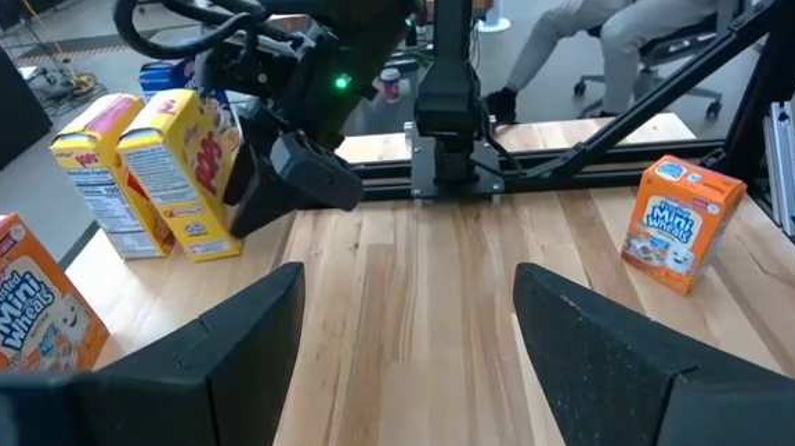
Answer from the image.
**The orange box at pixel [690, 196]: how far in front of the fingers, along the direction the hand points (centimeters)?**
29.2

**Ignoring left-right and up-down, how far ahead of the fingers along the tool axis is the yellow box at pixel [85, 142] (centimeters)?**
22.0

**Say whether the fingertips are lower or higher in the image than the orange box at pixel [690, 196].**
lower

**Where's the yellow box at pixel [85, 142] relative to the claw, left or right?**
left

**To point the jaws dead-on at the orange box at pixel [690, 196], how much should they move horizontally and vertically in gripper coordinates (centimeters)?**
28.0 right, 7.5 down

